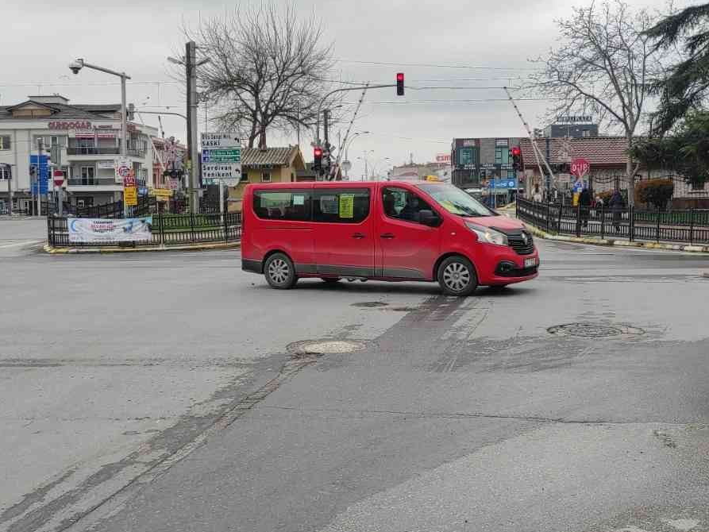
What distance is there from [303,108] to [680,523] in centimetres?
5689

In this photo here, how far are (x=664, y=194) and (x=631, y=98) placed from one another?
7.52 meters

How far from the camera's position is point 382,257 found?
15.7 metres

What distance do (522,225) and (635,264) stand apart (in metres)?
7.47

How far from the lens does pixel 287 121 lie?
60774 millimetres

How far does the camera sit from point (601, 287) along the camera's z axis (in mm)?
16267

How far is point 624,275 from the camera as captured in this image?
739 inches

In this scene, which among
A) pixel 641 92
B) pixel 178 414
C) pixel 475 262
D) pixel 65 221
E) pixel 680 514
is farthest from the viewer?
pixel 641 92

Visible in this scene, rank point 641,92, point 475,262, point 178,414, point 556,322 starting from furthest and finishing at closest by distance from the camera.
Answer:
point 641,92 > point 475,262 > point 556,322 > point 178,414

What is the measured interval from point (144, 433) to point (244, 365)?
264 centimetres

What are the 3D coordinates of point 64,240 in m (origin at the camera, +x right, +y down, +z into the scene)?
(-10.66, -0.93, 33.85)

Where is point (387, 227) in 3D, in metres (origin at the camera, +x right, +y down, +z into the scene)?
(0.57, -0.66, 15.56)

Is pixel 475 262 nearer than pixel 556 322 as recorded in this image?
No

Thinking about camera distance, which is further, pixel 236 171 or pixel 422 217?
pixel 236 171

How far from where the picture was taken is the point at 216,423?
7121mm

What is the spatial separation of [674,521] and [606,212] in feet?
93.2

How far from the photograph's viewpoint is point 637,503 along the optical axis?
5.03m

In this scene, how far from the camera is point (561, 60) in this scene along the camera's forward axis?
4829 centimetres

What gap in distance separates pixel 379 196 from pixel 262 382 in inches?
299

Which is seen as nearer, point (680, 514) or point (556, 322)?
point (680, 514)

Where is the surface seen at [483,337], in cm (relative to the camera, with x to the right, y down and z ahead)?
(156, 85, 1085)

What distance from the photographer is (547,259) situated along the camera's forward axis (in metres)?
24.2

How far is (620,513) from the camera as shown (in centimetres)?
489
